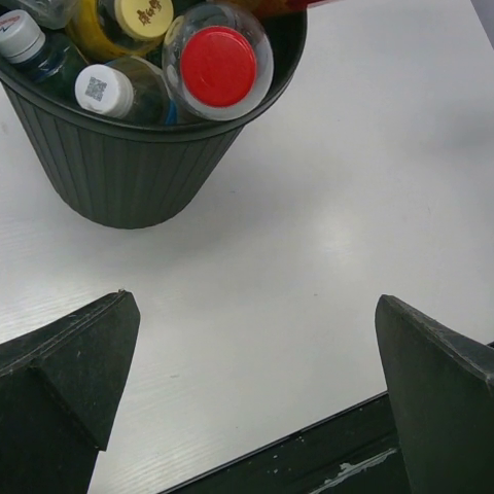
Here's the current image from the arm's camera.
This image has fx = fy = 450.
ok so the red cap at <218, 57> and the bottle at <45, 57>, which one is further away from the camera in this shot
bottle
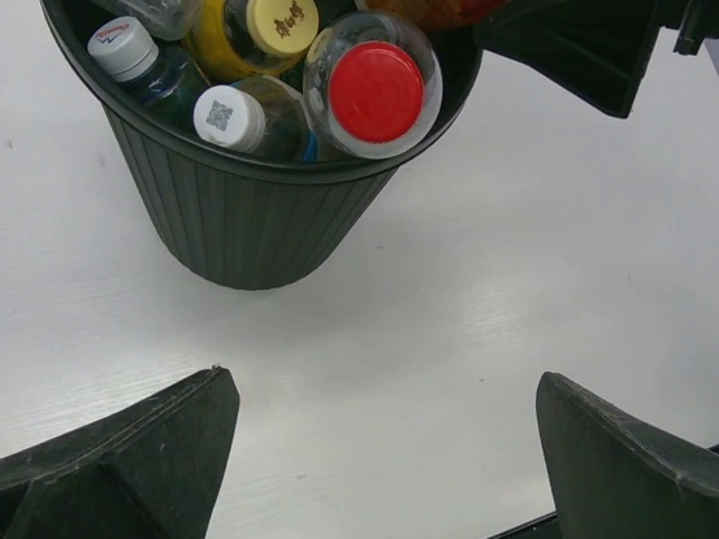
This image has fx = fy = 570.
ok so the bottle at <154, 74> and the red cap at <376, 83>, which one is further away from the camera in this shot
bottle
